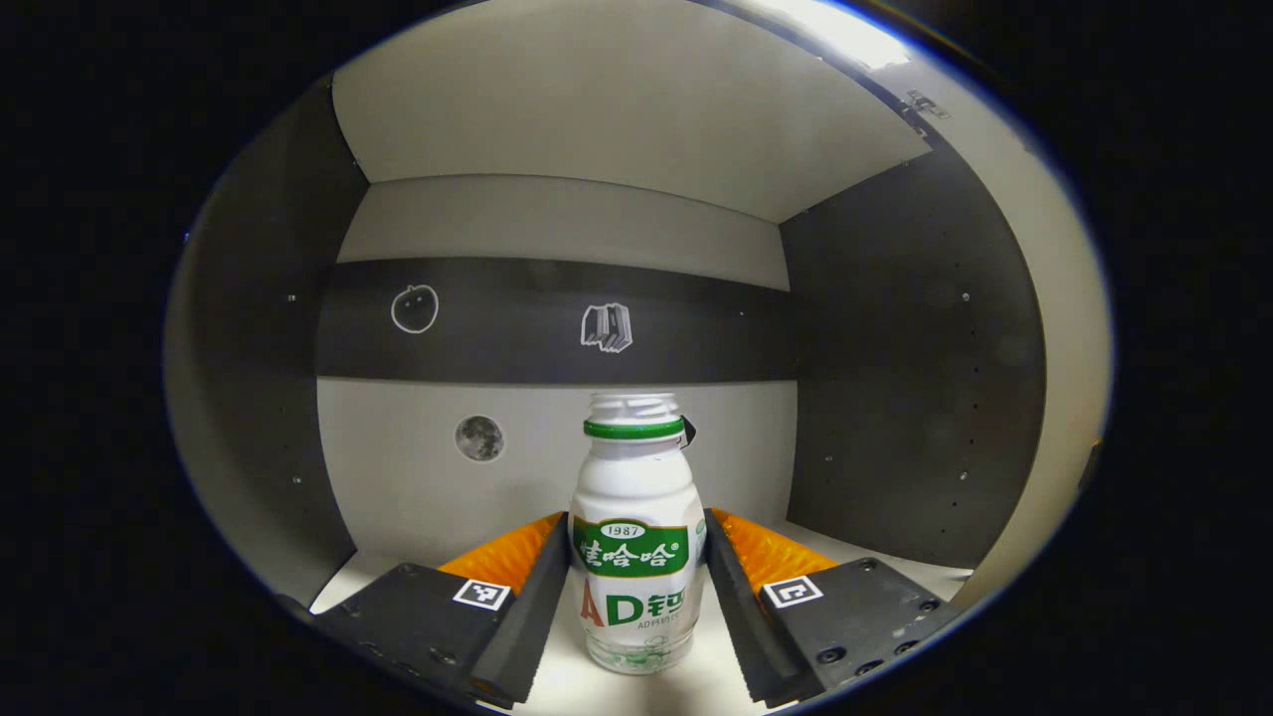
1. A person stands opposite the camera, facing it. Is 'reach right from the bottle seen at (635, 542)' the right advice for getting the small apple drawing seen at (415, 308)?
yes
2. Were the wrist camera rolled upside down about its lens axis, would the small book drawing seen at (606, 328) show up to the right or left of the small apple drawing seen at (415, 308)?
left
